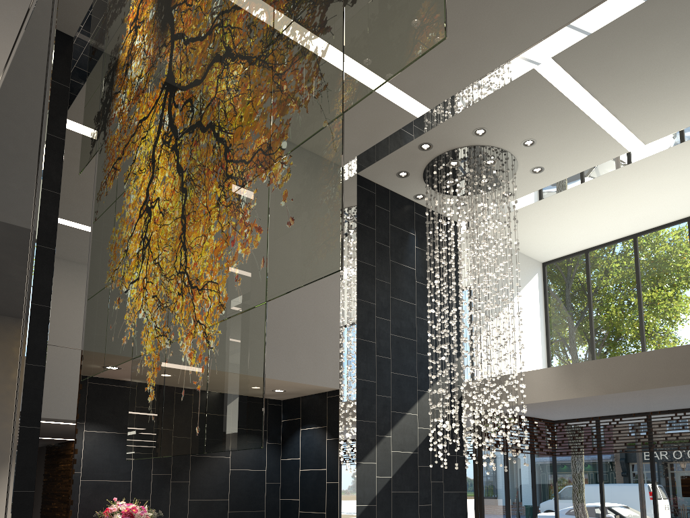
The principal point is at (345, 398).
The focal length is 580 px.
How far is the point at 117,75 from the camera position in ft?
13.3

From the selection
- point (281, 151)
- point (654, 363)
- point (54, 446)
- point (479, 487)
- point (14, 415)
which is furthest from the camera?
point (479, 487)

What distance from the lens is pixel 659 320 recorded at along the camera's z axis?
382 inches

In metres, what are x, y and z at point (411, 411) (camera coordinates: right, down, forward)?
(0.96, 0.19, 8.44)

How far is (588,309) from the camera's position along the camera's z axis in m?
10.6

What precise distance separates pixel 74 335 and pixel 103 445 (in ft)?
5.79

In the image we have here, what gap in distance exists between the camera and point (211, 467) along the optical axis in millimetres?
7662

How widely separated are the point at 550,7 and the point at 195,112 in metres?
4.22

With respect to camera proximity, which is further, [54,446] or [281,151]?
[54,446]

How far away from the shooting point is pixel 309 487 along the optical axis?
25.7ft

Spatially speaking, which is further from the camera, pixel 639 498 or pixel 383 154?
pixel 639 498

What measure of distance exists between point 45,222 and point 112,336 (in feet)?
8.62

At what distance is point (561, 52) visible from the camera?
19.5 feet

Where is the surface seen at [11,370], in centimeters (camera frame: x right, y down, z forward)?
(-69, -6, 120)

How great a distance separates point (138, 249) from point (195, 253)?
78cm

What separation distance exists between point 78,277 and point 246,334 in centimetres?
396

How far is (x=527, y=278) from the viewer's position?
11008 mm

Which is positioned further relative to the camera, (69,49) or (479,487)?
(479,487)

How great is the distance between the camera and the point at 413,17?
70.2 inches

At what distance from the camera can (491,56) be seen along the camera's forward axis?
236 inches

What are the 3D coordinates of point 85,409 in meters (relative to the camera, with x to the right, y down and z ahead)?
(-2.99, 0.12, 6.70)

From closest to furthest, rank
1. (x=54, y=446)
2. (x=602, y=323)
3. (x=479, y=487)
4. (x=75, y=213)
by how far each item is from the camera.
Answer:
(x=54, y=446) < (x=75, y=213) < (x=479, y=487) < (x=602, y=323)

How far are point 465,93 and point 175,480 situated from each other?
226 inches
